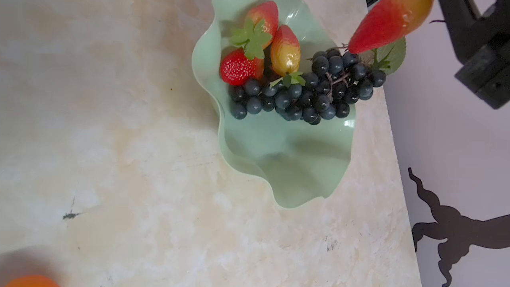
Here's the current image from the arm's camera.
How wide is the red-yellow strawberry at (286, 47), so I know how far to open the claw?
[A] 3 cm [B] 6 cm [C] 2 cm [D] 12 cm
A
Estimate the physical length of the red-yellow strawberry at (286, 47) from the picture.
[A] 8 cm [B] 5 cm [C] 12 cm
B
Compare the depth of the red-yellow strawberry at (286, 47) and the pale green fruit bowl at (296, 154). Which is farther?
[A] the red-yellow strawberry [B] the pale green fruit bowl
B
